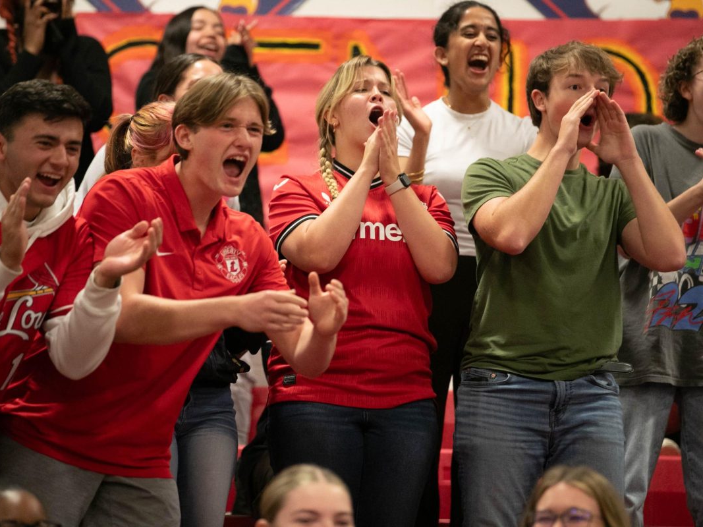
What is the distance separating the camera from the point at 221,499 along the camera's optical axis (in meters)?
6.12

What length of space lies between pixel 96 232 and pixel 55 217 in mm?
238

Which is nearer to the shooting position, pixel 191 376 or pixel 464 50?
pixel 191 376

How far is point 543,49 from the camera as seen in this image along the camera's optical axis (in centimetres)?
1079

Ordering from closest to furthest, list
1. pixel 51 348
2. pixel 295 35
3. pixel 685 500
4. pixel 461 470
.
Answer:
pixel 51 348 → pixel 461 470 → pixel 685 500 → pixel 295 35

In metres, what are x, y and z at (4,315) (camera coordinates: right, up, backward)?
(-0.86, -0.13, -5.08)

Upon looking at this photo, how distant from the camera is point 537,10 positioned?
1093 cm

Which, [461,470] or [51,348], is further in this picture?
[461,470]

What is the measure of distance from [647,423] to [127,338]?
242cm

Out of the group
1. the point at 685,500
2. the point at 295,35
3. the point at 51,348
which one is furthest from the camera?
the point at 295,35

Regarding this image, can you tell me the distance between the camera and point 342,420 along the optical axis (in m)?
5.91

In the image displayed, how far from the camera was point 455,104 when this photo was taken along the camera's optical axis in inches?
327

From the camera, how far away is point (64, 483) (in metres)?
5.11

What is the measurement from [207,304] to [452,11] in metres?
3.85

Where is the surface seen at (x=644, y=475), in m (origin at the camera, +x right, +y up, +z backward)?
(0.98, -0.71, -6.88)

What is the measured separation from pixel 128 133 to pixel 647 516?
2700 mm

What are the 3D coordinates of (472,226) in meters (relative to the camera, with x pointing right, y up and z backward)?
(0.38, 0.12, -6.47)

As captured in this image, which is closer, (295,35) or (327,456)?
(327,456)

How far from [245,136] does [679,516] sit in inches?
126

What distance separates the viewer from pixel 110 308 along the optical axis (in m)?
4.91

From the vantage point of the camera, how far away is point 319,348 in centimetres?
550

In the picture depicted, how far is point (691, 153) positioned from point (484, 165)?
1291 millimetres

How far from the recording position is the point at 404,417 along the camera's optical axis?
6.02 metres
